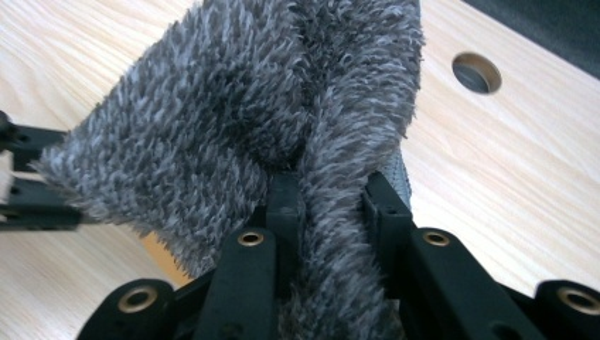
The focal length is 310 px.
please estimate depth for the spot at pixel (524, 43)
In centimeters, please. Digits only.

31.5

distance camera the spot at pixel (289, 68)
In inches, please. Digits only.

3.7

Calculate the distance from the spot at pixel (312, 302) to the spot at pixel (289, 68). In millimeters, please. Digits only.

67

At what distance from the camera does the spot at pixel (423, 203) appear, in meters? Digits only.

0.230

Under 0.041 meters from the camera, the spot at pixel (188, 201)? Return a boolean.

False

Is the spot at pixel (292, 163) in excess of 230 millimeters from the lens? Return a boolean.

False

